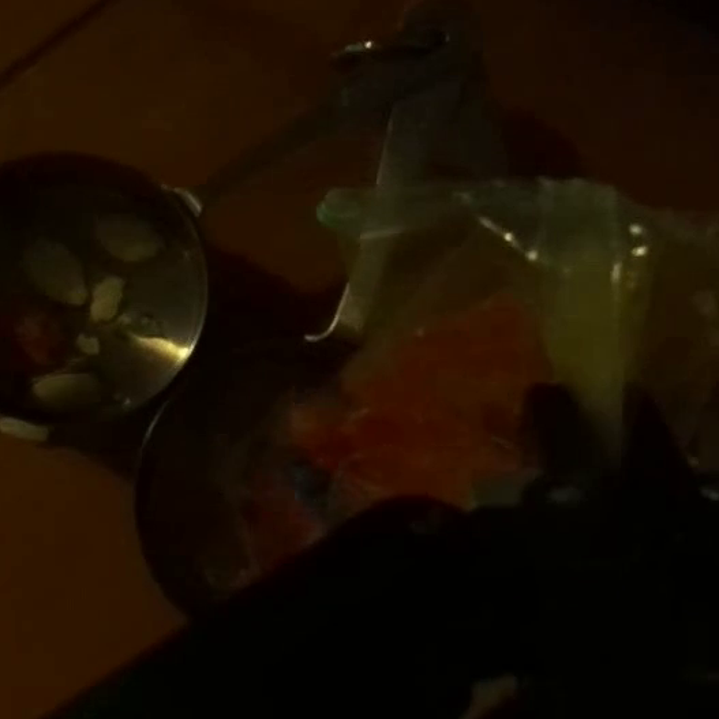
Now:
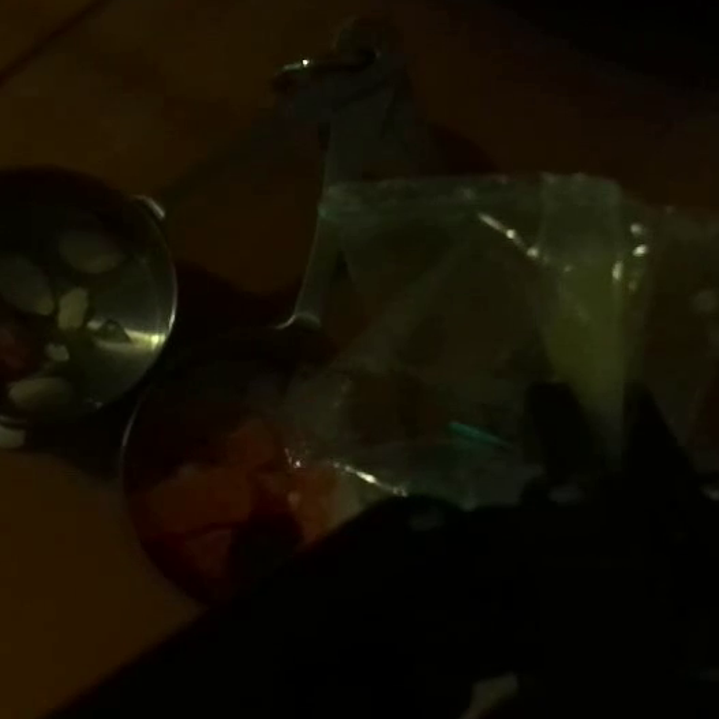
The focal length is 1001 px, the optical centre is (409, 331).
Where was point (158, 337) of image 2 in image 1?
[190, 339]
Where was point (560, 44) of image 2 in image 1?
[664, 21]
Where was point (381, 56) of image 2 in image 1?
[452, 41]
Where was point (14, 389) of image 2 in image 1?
[38, 384]
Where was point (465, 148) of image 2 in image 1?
[547, 136]
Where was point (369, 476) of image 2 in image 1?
hidden
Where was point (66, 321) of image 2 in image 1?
[98, 312]
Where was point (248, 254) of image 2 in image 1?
[299, 246]
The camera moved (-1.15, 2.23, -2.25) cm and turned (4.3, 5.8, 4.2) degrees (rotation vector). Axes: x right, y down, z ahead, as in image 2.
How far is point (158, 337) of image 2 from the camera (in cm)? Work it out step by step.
Same point in image 1: (190, 339)
Lens distortion: small
With the camera's turn undone = (190, 339) rotated by (-4.3, -5.8, -4.2) degrees = (84, 436)
Shift in y = 436 - 337 = 99 px
Pixels from centre = 436 - 331 = 105 px
Depth = (focal length * move down - pixels from centre * move ahead) / shift = (1001 * 2.23 - 105 * (-2.25)) / 99 = (2232.23 - (-236.25)) / 99 = 2468.48 / 99 = 24.9 cm
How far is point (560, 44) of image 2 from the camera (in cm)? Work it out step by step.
Same point in image 1: (664, 21)
Lens distortion: small
With the camera's turn undone = (664, 21) rotated by (-4.3, -5.8, -4.2) degrees = (535, 93)
Shift in y = 93 - 44 = 49 px
Pixels from centre = 93 - 331 = -238 px
Depth = (focal length * move down - pixels from centre * move ahead) / shift = (1001 * 2.23 - (-238) * (-2.25)) / 49 = (2232.23 - 535.5) / 49 = 1696.73 / 49 = 34.6 cm
